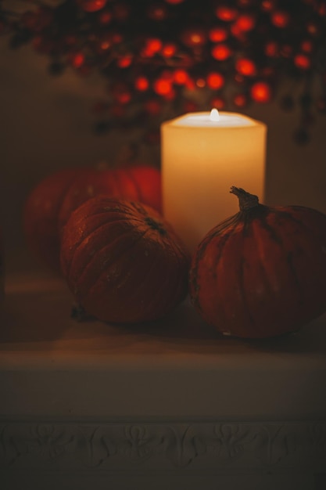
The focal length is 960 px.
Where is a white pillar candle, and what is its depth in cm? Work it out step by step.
Position in the image: (209, 169)
Endpoints: (178, 233), (234, 113)
Apparent span = √((234 − 178)² + (233 − 113)²) = 132 px
True span ≈ 12.6 cm
Depth = focal length × true span / apparent span = 960 × 12.6 / 132 = 91.6 cm
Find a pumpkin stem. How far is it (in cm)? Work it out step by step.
Position in the image: (245, 198)
Endpoints: (231, 187), (254, 207)
Apparent span = √((254 − 231)² + (207 − 187)²) = 30 px
True span ≈ 2.5 cm
Depth = focal length × true span / apparent span = 960 × 2.5 / 30 = 80.0 cm
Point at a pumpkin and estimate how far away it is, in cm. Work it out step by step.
Position in the image: (74, 193)
Endpoints: (24, 228), (155, 168)
Apparent span = √((155 − 24)² + (228 − 168)²) = 144 px
True span ≈ 14.8 cm
Depth = focal length × true span / apparent span = 960 × 14.8 / 144 = 98.7 cm
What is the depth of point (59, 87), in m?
1.10
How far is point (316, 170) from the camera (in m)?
1.11
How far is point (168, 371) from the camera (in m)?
0.78
